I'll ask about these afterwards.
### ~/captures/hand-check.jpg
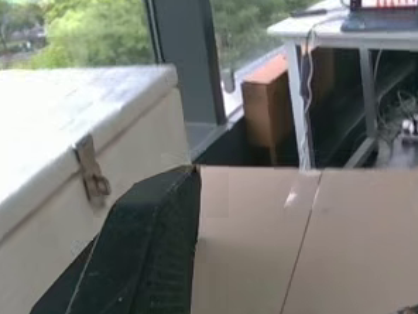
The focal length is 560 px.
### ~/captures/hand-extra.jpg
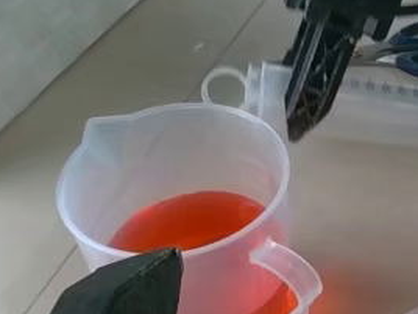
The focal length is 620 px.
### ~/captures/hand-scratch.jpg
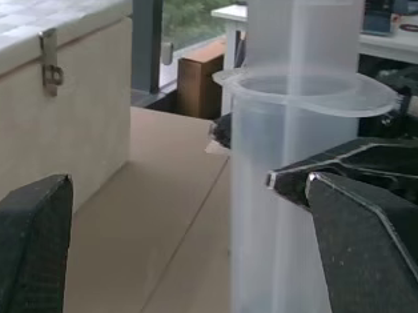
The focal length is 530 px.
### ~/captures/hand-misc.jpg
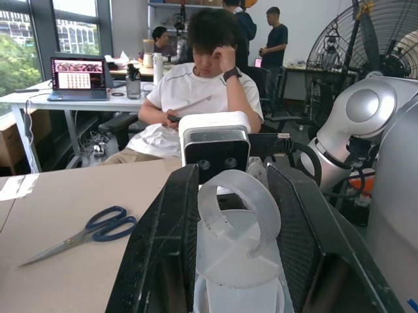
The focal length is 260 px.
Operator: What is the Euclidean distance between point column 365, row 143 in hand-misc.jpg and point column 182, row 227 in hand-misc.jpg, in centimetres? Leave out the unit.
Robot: 29.6
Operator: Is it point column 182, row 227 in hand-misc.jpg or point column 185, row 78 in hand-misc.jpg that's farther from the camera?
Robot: point column 185, row 78 in hand-misc.jpg
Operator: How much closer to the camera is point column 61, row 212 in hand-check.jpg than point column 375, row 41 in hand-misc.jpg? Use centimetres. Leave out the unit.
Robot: 59.2
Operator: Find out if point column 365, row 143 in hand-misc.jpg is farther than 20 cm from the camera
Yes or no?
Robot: Yes.
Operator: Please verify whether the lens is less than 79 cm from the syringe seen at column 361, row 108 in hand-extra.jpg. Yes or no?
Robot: Yes.
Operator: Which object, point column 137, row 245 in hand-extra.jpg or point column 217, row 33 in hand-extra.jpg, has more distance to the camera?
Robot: point column 217, row 33 in hand-extra.jpg
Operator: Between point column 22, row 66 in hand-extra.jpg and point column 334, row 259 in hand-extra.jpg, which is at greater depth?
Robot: point column 22, row 66 in hand-extra.jpg
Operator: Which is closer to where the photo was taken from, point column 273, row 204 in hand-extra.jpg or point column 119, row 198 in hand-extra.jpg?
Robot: point column 273, row 204 in hand-extra.jpg
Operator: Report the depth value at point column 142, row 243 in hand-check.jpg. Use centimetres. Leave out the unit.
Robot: 7.2
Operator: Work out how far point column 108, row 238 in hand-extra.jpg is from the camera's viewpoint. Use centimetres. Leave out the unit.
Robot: 27.6
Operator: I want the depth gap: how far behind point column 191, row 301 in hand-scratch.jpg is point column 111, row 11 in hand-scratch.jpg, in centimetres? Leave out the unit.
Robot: 6.4
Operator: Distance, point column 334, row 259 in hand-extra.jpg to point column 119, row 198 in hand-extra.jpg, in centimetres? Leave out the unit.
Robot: 11.9
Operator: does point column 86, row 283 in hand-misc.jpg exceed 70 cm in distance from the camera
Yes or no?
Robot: No.
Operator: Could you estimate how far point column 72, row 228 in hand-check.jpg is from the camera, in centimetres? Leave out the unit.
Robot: 35.5
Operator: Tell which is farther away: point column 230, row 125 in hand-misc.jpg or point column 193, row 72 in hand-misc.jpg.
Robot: point column 193, row 72 in hand-misc.jpg
